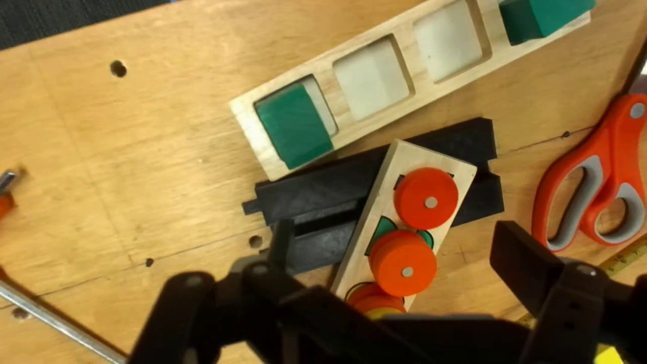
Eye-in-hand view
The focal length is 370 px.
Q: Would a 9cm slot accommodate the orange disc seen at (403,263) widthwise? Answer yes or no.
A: Yes.
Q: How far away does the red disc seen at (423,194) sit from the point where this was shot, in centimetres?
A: The red disc seen at (423,194) sits about 20.9cm away.
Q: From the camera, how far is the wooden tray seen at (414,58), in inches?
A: Close to 8.6in.
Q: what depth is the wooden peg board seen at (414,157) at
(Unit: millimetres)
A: 214mm.
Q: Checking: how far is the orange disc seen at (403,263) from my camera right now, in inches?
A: It's 8.4in away.
